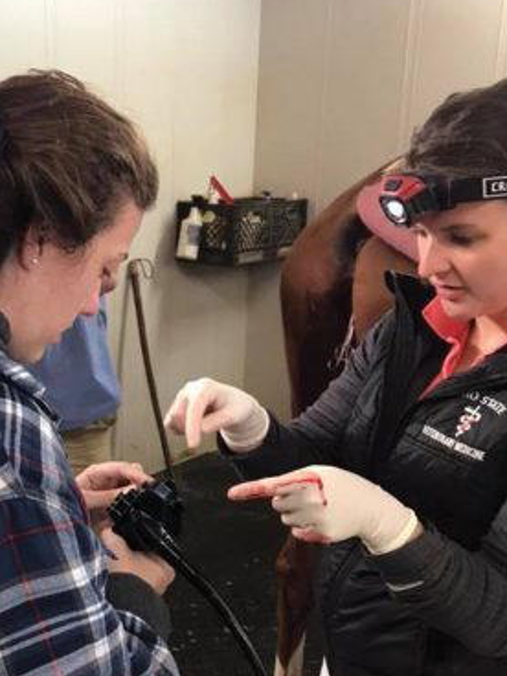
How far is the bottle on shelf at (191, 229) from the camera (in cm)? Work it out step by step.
Endpoints: (190, 197), (187, 262)
Real size ~ 26.6 cm
Apparent size = sqrt((190 - 187)**2 + (262 - 197)**2) = 65 px
Focal length ~ 860 px
Distance = focal length * real size / apparent size = 860 * 26.6 / 65 = 351.9 cm
